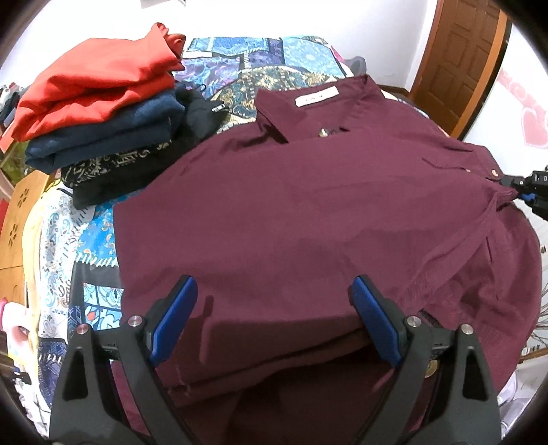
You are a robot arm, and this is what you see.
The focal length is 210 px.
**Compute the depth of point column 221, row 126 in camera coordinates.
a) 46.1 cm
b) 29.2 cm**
b) 29.2 cm

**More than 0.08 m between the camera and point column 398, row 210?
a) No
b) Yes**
b) Yes

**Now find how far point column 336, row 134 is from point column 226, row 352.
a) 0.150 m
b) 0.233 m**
b) 0.233 m

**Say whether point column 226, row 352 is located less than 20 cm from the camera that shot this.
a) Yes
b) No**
a) Yes

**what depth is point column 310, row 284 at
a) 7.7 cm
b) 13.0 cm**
b) 13.0 cm

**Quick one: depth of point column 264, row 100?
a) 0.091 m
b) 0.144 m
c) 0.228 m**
c) 0.228 m

